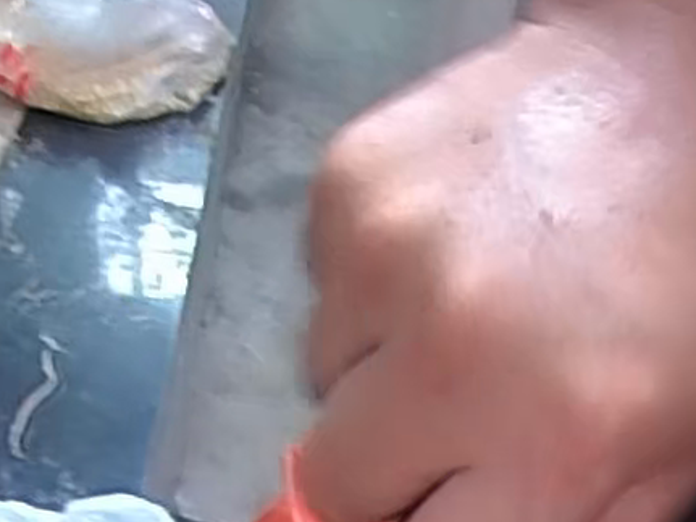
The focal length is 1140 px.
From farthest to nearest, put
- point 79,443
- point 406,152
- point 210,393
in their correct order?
point 210,393
point 79,443
point 406,152

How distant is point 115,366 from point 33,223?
22.7 cm

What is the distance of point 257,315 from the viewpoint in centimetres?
128.0

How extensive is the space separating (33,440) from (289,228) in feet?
1.881

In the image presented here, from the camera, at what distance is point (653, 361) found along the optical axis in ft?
0.613

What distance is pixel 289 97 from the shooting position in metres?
1.709

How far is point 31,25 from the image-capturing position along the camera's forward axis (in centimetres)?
133.2

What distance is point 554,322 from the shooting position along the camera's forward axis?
18.5 cm

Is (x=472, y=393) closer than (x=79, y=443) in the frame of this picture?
Yes

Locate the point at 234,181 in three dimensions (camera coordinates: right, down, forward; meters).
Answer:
(-0.148, -0.105, 1.519)

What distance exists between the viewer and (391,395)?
198 mm

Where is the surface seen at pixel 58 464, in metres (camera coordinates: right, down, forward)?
(-0.212, 0.149, 0.871)

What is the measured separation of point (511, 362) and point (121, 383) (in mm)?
794

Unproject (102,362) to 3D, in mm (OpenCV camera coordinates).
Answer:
(-201, 83, 964)

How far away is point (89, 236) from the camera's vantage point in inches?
43.70

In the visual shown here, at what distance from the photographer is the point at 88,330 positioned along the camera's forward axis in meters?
1.002

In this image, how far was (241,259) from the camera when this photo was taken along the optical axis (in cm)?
134.6

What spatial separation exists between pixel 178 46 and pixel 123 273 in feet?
1.298

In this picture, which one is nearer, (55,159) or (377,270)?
(377,270)

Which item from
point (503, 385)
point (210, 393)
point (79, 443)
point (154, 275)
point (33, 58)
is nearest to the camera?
point (503, 385)

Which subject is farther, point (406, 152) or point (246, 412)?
point (246, 412)

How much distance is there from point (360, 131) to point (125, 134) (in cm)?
111.3

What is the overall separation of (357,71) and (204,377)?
2.411ft
